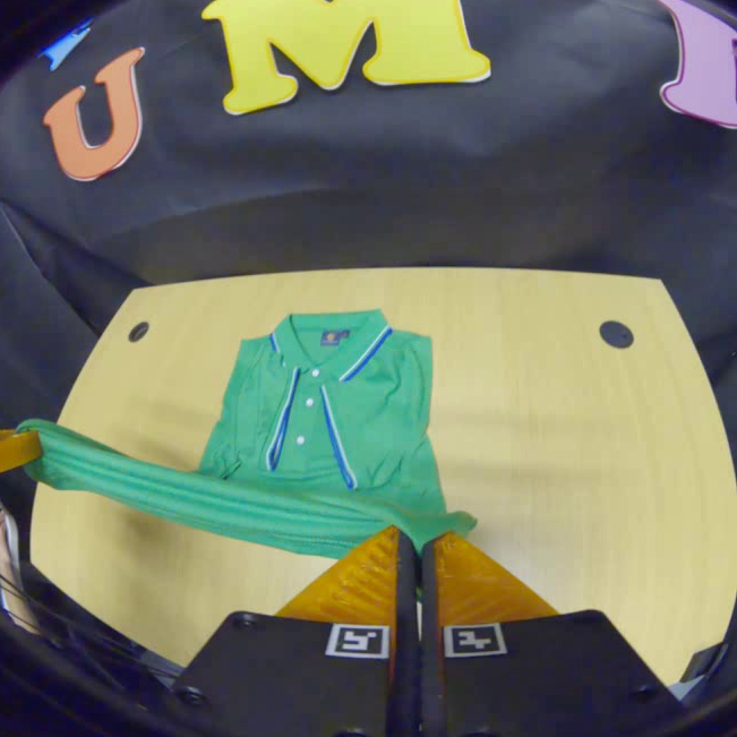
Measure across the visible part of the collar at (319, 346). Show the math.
Real span ≈ 15.0 cm
Edges: (277, 349), (380, 344)
Apparent span = √((380 - 277)² + (349 - 344)²) = 103 px
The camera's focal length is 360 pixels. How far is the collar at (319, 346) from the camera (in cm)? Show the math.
Distance = focal length × real span / apparent span = 360 × 15.0 / 103 = 52.4 cm
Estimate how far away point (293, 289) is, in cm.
59.4
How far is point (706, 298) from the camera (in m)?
0.523
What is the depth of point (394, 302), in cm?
55.6
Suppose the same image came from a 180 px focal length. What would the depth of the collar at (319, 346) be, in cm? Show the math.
Distance = focal length × real span / apparent span = 180 × 15.0 / 103 = 26.2 cm
